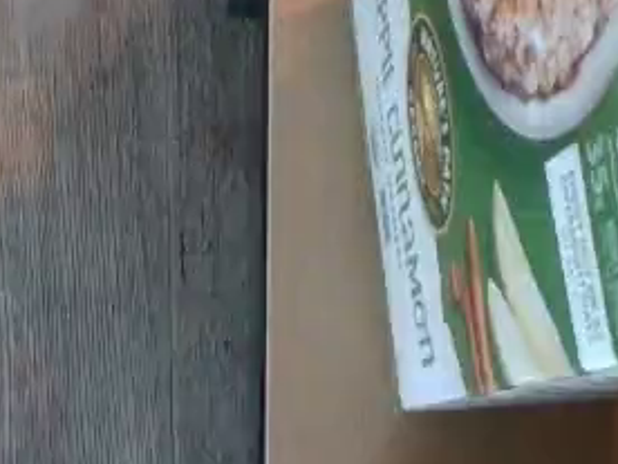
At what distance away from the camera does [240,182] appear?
0.467m

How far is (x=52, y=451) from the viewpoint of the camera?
44.3 cm

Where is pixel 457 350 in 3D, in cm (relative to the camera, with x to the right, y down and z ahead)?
(3.4, 2.7, 30.4)

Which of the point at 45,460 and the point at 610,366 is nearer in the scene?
the point at 610,366

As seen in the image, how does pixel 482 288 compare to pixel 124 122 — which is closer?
pixel 482 288

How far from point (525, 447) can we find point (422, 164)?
0.105 metres

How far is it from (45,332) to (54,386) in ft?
0.060

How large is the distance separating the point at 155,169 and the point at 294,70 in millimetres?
91

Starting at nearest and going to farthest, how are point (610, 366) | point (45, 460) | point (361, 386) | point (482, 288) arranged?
point (610, 366)
point (482, 288)
point (361, 386)
point (45, 460)

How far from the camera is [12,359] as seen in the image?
44.7 centimetres

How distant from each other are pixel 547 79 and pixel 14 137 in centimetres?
27.1

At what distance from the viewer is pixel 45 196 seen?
0.459 m

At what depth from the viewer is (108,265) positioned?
0.457m

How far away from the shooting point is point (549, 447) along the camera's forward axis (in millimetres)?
381

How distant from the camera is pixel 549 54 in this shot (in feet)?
0.750

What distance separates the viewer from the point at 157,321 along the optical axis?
1.492 feet

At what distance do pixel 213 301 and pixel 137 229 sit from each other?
1.40 inches

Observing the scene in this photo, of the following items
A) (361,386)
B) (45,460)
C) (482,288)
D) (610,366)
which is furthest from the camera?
(45,460)

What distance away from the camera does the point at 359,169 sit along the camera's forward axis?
0.389 meters

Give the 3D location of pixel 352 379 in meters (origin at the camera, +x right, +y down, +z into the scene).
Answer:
(0.012, 0.042, 0.378)

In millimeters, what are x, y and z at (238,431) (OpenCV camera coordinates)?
(-24, 67, 450)

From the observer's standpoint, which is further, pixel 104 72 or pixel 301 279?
pixel 104 72

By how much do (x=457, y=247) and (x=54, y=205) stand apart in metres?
0.204
